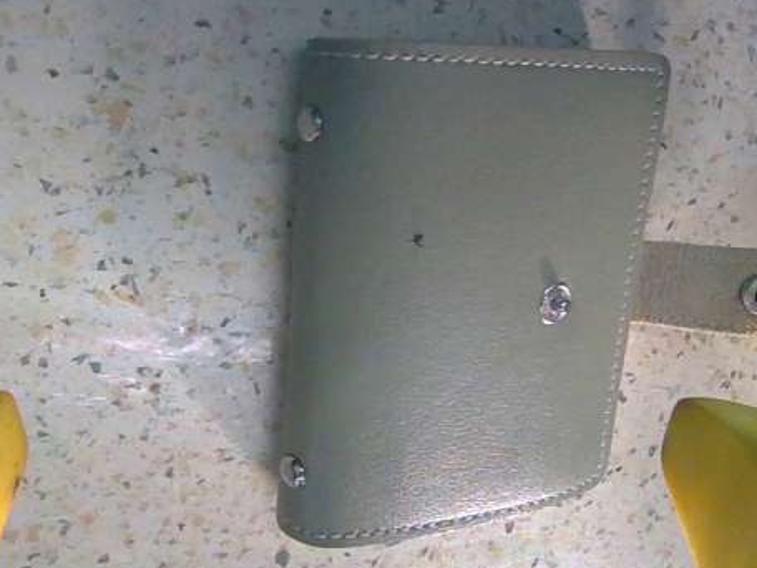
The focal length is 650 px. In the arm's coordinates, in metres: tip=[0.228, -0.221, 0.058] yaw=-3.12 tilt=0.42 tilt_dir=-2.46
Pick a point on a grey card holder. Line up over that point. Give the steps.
Grey card holder: pixel (473, 181)
Where the gripper would land: (268, 308)
Error right in the picture ≈ 0.038 m
Error up in the picture ≈ 0.028 m
Picture right, in the arm's axes = (cos(yaw), sin(yaw)) = (cos(-3.12), sin(-3.12)) = (-1.000, -0.022)
Picture up, in the arm's axes = (-sin(yaw), cos(yaw)) = (0.022, -1.000)
Move = error right * picture right + error up * picture up = 0.038 * (-1.000, -0.022) + 0.028 * (0.022, -1.000) = (-0.037, -0.029) m
Goal = tip + move = (0.228, -0.221) + (-0.037, -0.029) = (0.191, -0.250) m
Length of the move = sqrt((-0.037)^2 + (-0.029)^2) = 0.047 m
Lined up before the move (within 0.02 m)? 0.047 >= 0.02, so no
